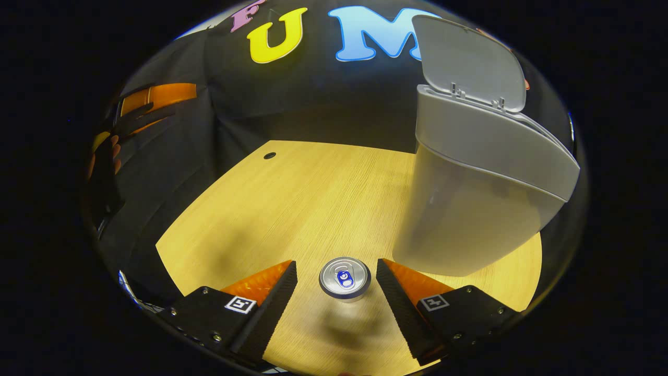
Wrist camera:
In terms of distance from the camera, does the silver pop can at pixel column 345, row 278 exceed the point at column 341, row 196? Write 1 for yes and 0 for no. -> 0
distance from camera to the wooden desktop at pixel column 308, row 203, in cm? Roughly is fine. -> 40 cm.
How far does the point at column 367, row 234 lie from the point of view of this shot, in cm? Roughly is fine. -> 32 cm.
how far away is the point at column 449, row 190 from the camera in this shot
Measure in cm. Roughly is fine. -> 12 cm.
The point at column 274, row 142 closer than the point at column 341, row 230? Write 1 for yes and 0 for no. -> 0
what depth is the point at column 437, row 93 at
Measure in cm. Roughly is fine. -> 17 cm.
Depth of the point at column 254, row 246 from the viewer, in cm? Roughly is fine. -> 32 cm.
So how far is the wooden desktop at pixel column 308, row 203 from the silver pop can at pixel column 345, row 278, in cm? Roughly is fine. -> 27 cm.
